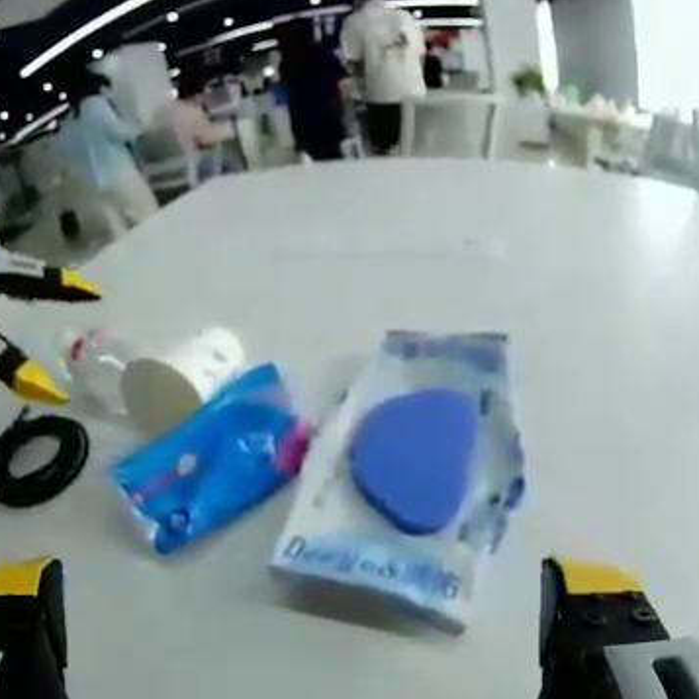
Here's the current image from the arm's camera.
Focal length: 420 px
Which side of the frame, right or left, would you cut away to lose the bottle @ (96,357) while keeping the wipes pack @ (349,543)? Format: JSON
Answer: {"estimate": "left"}
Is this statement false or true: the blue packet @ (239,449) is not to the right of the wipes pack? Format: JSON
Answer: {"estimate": "true"}
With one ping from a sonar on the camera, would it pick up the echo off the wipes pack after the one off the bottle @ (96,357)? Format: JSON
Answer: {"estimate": "no"}
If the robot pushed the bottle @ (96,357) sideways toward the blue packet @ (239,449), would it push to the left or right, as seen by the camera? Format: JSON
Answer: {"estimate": "right"}
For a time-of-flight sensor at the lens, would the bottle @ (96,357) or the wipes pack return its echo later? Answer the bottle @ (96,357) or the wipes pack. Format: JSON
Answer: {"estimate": "the bottle"}
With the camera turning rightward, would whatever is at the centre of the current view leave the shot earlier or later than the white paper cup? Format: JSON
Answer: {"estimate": "later"}
